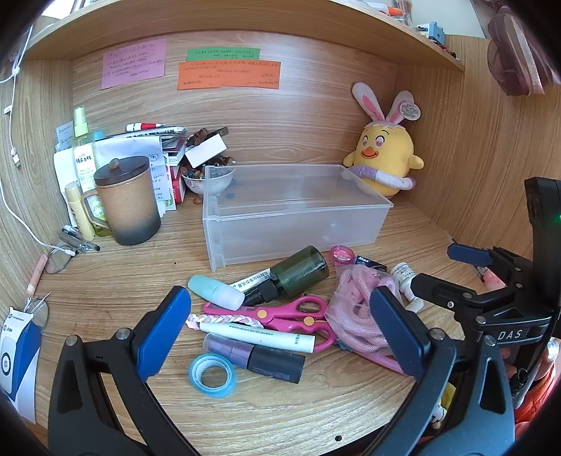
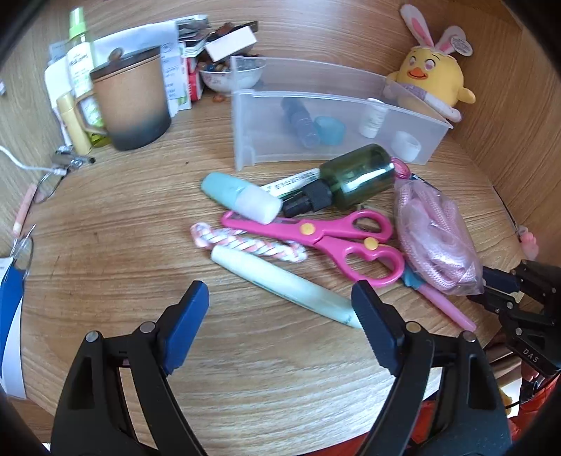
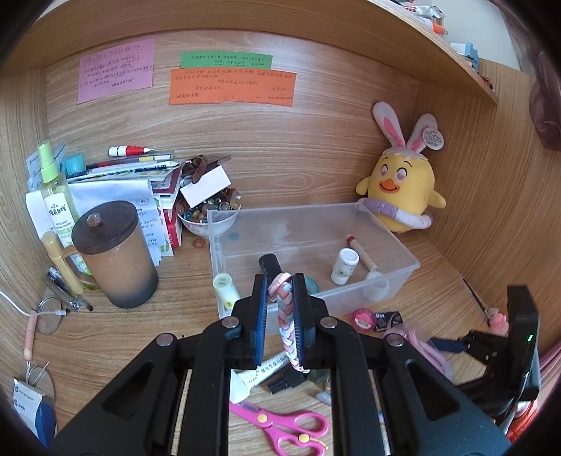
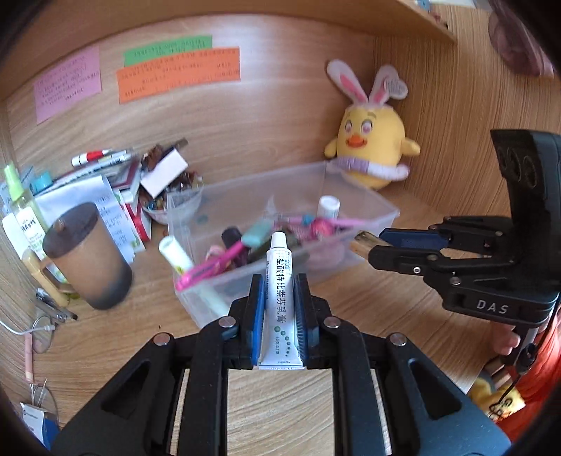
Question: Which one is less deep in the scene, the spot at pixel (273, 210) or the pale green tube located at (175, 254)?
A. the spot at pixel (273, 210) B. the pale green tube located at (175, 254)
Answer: B

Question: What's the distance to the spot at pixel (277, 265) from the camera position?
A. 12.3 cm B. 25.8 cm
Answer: A

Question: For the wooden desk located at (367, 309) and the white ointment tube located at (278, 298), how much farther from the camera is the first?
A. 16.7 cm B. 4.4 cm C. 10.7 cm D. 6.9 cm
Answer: C

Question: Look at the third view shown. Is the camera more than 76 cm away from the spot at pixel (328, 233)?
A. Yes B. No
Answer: B

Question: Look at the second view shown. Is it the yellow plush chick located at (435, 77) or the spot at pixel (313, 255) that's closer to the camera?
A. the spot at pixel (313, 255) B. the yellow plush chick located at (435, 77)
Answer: A

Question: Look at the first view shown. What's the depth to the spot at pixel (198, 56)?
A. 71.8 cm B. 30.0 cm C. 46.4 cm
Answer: B

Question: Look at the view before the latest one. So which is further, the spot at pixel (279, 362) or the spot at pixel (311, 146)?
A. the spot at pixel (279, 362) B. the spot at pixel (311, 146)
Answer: B

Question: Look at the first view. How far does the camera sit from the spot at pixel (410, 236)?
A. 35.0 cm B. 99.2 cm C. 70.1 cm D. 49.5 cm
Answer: A

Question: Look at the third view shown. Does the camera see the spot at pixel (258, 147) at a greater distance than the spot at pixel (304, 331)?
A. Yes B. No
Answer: A

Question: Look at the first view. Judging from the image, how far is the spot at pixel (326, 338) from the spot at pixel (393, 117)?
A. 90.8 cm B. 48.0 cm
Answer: B

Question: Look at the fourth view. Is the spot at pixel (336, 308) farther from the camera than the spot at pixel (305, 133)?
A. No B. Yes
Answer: A

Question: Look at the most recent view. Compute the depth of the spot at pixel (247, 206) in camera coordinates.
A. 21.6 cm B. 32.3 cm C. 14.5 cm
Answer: B

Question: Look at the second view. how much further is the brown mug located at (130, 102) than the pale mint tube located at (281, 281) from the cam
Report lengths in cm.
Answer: 3.2 cm

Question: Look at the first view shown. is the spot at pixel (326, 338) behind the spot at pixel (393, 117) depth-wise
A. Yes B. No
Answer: B

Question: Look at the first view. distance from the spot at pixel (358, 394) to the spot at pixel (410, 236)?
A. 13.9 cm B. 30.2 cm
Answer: B

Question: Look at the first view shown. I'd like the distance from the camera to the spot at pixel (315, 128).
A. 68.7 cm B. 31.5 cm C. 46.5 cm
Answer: C

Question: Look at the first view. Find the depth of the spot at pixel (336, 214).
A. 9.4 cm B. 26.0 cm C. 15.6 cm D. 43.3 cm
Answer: B

